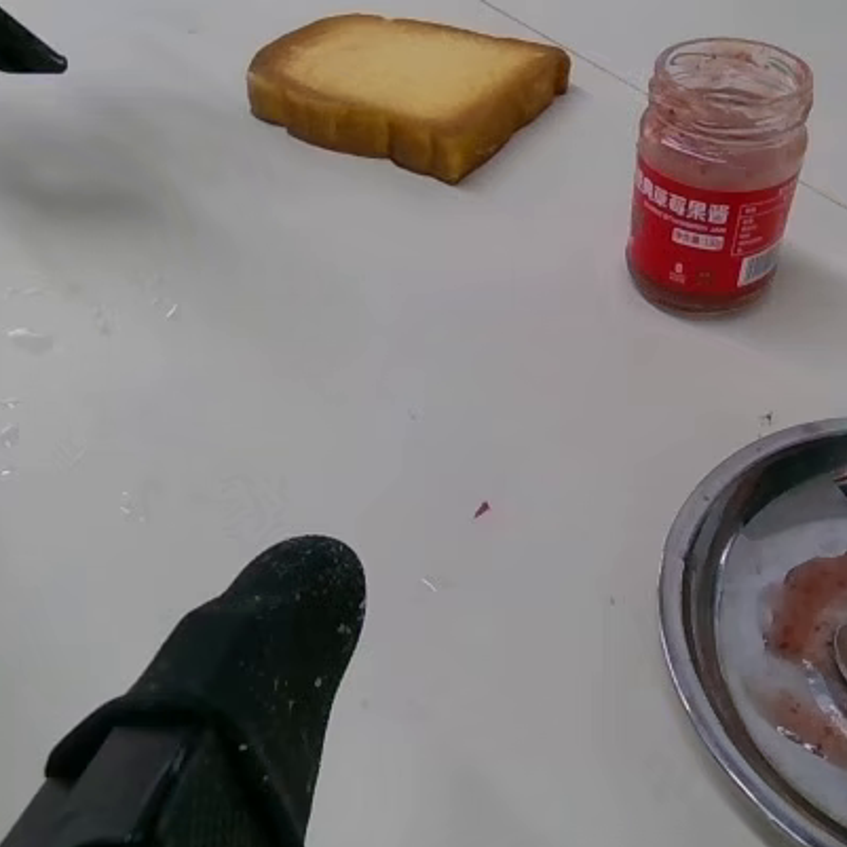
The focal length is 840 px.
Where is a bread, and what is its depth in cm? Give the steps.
Position in the image: (425, 96)
Edge pixels: (249, 67), (529, 120)
Apparent size = √((529 − 249)² + (120 − 67)²) = 285 px
Real size ≈ 13.7 cm
Depth = focal length × real size ÷ apparent size = 840 × 13.7 ÷ 285 = 40.4 cm
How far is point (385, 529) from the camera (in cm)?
24.5
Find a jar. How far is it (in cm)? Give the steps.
Position in the image: (721, 146)
Edge pixels: (639, 166), (794, 186)
Apparent size = √((794 − 639)² + (186 − 166)²) = 156 px
Real size ≈ 5.5 cm
Depth = focal length × real size ÷ apparent size = 840 × 5.5 ÷ 156 = 29.6 cm
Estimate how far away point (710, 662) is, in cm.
21.0
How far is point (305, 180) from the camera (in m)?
0.37
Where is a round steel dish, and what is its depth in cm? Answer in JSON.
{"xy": [816, 486], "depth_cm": 25.1}
